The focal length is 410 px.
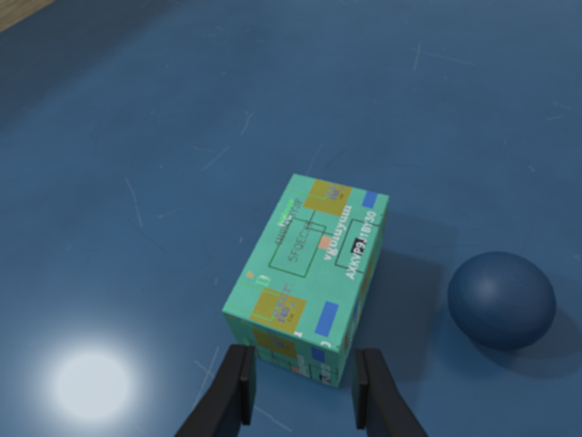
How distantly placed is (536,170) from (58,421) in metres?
0.39

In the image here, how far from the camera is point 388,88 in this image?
0.42m

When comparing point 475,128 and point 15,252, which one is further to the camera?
point 475,128

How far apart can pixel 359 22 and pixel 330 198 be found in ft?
1.13

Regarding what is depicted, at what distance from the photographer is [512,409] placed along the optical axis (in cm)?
23.0

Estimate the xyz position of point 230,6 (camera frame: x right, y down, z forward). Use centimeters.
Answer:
(-8.2, -28.8, 55.5)

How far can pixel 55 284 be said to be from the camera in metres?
0.30

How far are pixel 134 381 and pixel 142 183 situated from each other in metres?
0.17

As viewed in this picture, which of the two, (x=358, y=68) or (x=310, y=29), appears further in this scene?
(x=310, y=29)

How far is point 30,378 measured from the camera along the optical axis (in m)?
0.26

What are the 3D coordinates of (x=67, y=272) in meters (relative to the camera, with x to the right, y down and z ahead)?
(-0.170, 0.041, 0.311)

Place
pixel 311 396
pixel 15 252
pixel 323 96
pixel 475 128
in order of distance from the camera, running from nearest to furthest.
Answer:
pixel 311 396 → pixel 15 252 → pixel 475 128 → pixel 323 96

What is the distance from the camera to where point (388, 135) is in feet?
1.23

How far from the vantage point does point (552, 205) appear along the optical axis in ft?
1.02

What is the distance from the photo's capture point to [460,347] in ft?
0.83

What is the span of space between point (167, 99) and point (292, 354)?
1.053 feet

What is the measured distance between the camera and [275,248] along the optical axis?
0.23 metres
